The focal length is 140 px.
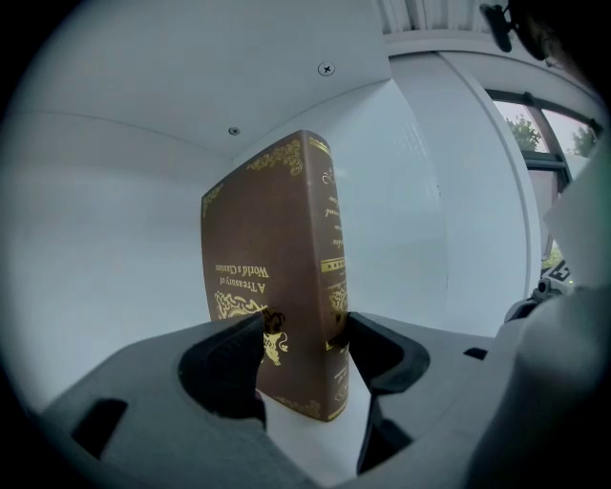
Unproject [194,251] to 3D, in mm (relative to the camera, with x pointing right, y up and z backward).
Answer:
(-129, -8, -142)

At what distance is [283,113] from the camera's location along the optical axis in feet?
0.40

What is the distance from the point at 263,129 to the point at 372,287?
0.663 ft

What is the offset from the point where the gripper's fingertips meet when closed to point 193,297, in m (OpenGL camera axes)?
(-0.138, -0.008, -0.026)

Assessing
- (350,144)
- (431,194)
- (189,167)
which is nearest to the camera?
(431,194)

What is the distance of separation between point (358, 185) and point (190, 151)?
0.655 ft

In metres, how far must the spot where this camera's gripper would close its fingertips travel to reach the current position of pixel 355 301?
0.03

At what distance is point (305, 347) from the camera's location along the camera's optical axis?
0.09 m

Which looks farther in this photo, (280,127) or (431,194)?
(280,127)

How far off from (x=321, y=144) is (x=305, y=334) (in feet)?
0.45

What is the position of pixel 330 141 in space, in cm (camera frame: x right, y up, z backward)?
(2.2, 9.0, -11.0)

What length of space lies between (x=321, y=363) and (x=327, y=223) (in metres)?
0.10

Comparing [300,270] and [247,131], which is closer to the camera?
[300,270]

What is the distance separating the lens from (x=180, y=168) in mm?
126

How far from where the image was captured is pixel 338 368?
91 mm

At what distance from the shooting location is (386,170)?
0.09 m

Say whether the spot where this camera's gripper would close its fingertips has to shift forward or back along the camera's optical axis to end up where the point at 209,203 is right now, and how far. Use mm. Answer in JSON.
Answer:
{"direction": "forward", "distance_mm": 27}

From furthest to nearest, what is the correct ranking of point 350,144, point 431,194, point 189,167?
point 189,167 > point 350,144 > point 431,194

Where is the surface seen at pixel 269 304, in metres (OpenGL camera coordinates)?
(-0.027, -0.045, -0.102)

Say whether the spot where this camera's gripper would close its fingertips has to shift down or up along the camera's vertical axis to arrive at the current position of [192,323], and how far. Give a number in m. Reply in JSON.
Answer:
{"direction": "down", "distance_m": 0.038}

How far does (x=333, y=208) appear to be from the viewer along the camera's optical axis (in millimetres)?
97

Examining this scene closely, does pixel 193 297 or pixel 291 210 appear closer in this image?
pixel 291 210

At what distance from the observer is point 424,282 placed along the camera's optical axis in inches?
3.27

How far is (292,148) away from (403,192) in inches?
3.33

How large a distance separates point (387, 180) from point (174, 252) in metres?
0.21

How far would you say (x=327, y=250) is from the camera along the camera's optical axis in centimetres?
9.1

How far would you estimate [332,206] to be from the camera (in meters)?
0.10
